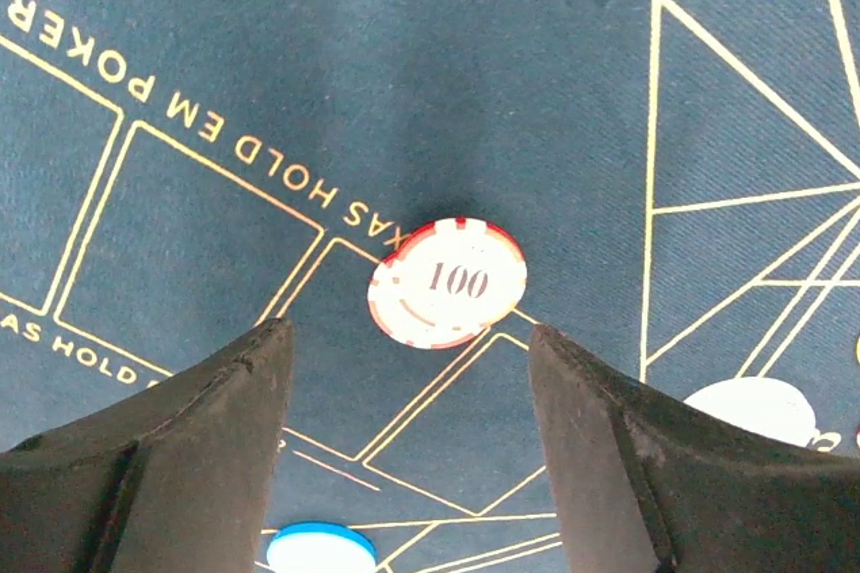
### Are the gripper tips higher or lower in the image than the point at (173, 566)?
higher

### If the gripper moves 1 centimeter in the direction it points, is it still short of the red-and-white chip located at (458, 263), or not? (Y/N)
Y

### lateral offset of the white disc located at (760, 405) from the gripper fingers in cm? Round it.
right 12 centimeters

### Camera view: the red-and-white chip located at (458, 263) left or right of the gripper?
right

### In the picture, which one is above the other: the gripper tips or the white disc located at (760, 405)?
the gripper tips

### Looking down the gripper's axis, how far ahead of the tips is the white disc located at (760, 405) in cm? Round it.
around 1 centimeter

